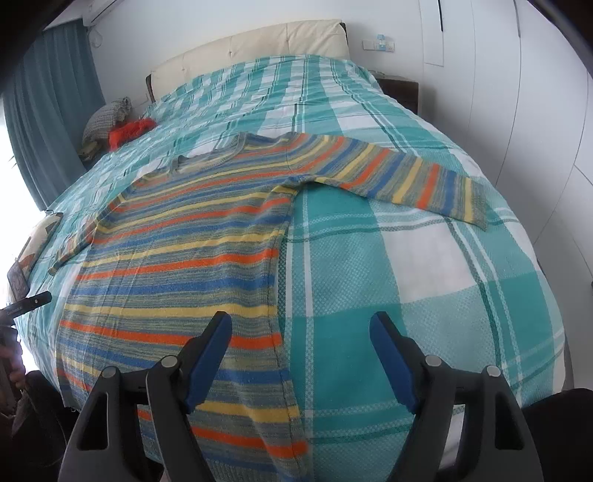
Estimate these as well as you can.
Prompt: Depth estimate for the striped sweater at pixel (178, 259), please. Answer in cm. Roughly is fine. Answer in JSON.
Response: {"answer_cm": 22}

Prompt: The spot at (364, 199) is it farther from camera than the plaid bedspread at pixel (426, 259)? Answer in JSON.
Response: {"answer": true}

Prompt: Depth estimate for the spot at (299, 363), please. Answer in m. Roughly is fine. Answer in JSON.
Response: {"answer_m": 0.15}

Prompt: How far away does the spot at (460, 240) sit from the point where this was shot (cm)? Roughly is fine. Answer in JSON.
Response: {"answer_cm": 18}

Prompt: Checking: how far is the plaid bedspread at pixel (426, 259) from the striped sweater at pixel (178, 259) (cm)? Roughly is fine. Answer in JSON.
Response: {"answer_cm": 25}

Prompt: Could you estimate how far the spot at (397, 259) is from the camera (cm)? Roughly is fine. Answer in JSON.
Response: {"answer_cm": 19}

